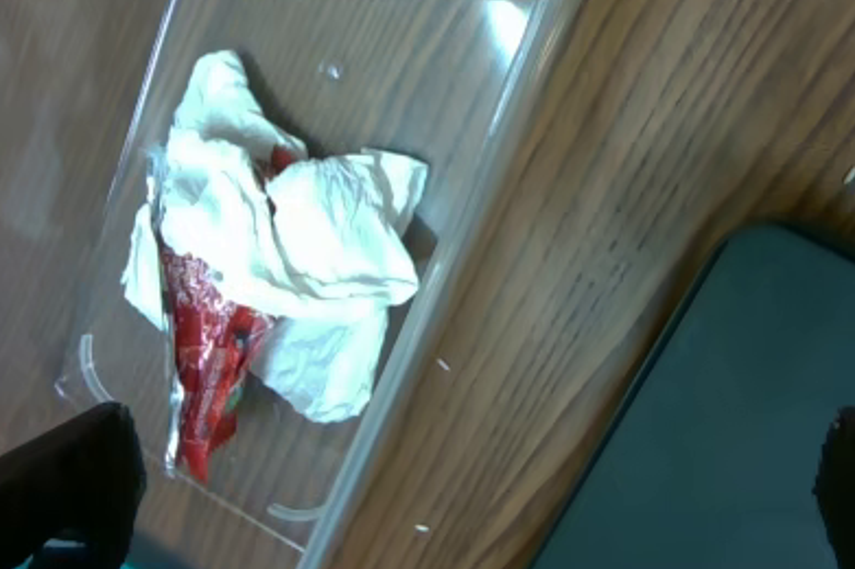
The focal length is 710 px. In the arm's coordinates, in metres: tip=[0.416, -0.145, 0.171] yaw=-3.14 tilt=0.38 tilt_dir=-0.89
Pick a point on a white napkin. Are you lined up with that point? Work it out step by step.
White napkin: at (311, 263)
Going straight down, the gripper lands at: (596, 216)
Gap right in the image ≈ -0.100 m
Gap up in the image ≈ -0.017 m
Image right, in the arm's axes = (cos(yaw), sin(yaw)) = (cos(-3.14), sin(-3.14)) = (-1.000, -0.002)
Image up, in the arm's axes = (-sin(yaw), cos(yaw)) = (0.002, -1.000)
Move = gap right × image right + gap up × image up = -0.100 × (-1.000, -0.002) + (-0.017) × (0.002, -1.000) = (0.100, 0.017) m
Goal = tip + move = (0.416, -0.145) + (0.100, 0.017) = (0.516, -0.128) m
Distance to move = √(0.100² + 0.017²) = 0.101 m
Lined up (within 0.02 m)? 0.101 ≥ 0.02, so no
